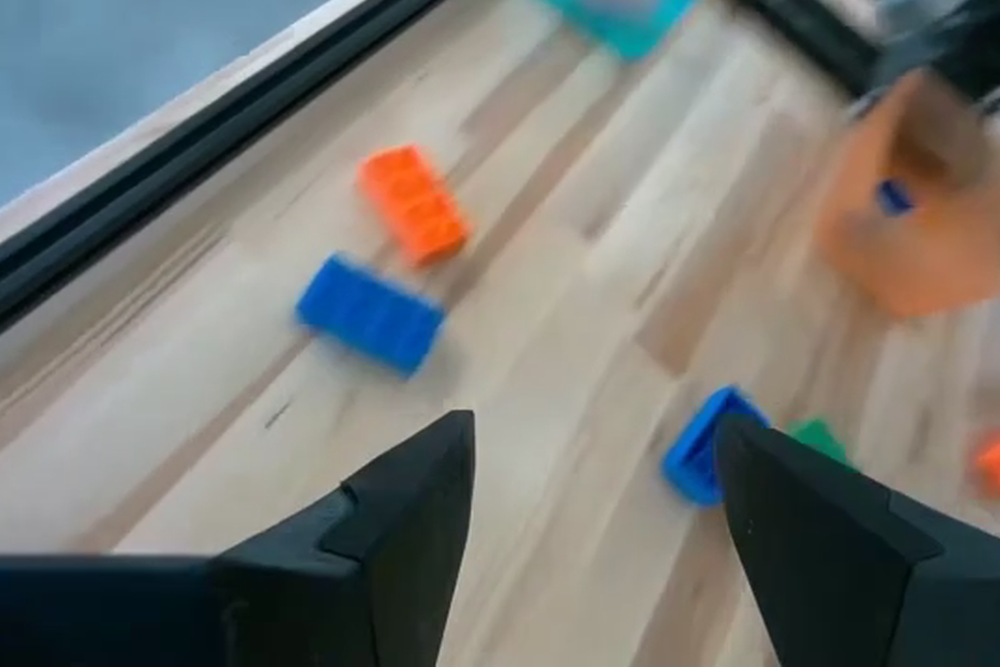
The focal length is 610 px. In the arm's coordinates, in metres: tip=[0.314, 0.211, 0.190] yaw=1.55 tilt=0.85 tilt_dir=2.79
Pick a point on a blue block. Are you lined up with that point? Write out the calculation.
Blue block: pixel (354, 306)
Going straight down, the gripper lands at: (424, 549)
Gap right in the picture ≈ -0.047 m
Gap up in the picture ≈ 0.108 m
Picture right, in the arm's axes = (cos(yaw), sin(yaw)) = (cos(1.55), sin(1.55)) = (0.021, 1.000)
Picture up, in the arm's axes = (-sin(yaw), cos(yaw)) = (-1.000, 0.021)
Move = gap right × picture right + gap up × picture up = -0.047 × (0.021, 1.000) + 0.108 × (-1.000, 0.021) = (-0.109, -0.045) m
New position = tip + move = (0.314, 0.211) + (-0.109, -0.045) = (0.205, 0.166) m
Length of the move = √((-0.109)² + (-0.045)²) = 0.118 m
Lined up (within 0.02 m)? 0.118 ≥ 0.02, so no
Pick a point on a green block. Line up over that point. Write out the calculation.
Green block: pixel (814, 427)
Going straight down, the gripper lands at: (424, 549)
Gap right in the picture ≈ 0.221 m
Gap up in the picture ≈ 0.075 m
Picture right, in the arm's axes = (cos(yaw), sin(yaw)) = (cos(1.55), sin(1.55)) = (0.021, 1.000)
Picture up, in the arm's axes = (-sin(yaw), cos(yaw)) = (-1.000, 0.021)
Move = gap right × picture right + gap up × picture up = 0.221 × (0.021, 1.000) + 0.075 × (-1.000, 0.021) = (-0.070, 0.223) m
New position = tip + move = (0.314, 0.211) + (-0.070, 0.223) = (0.244, 0.434) m
Length of the move = √((-0.070)² + 0.223²) = 0.234 m
Already lined up (within 0.02 m)? 0.234 ≥ 0.02, so no
